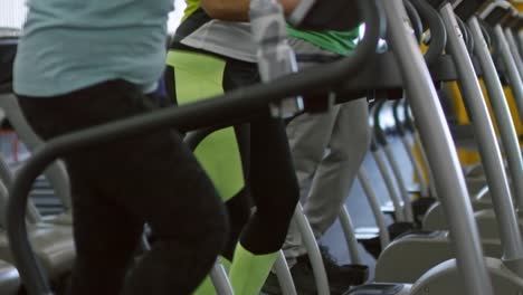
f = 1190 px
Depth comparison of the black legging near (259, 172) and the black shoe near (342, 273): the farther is the black shoe.
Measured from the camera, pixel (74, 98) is 3.07 metres away.
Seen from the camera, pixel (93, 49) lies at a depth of 3.08 metres.
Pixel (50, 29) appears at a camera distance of 3.10 metres.
